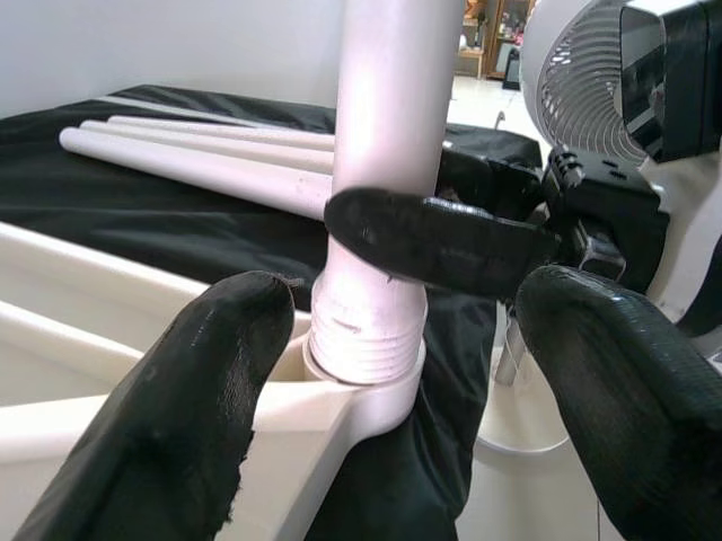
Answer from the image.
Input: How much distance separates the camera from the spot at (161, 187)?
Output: roughly 0.397 meters
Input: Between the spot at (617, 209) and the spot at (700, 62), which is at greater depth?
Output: the spot at (617, 209)
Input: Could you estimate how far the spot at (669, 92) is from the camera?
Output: roughly 0.119 meters
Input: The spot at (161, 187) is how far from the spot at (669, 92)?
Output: roughly 0.379 meters
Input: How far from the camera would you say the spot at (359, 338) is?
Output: roughly 0.182 meters
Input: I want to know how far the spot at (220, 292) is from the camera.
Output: roughly 0.082 meters
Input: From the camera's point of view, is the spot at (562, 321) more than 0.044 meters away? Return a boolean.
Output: true
